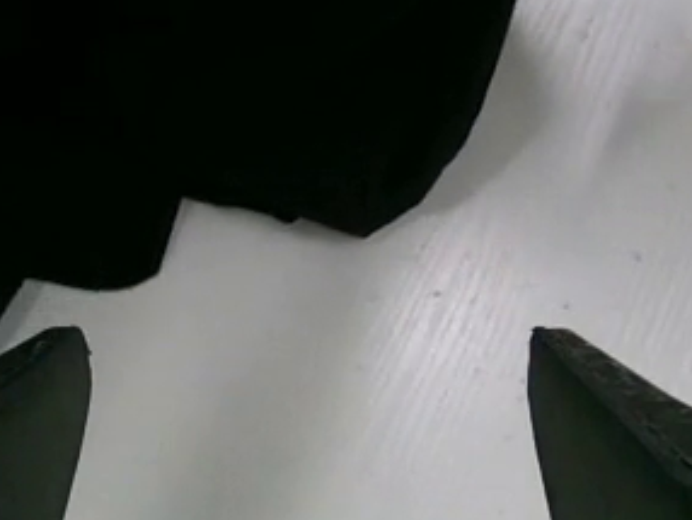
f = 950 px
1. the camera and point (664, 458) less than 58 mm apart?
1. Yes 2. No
2.
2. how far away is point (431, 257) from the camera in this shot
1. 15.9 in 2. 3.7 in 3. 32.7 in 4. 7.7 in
1.
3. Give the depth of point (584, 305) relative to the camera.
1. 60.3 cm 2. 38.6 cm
2.
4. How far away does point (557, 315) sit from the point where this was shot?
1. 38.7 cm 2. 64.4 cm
1.
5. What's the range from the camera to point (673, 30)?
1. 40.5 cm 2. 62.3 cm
1.
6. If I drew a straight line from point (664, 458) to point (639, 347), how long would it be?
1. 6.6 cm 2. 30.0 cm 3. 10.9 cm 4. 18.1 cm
2.
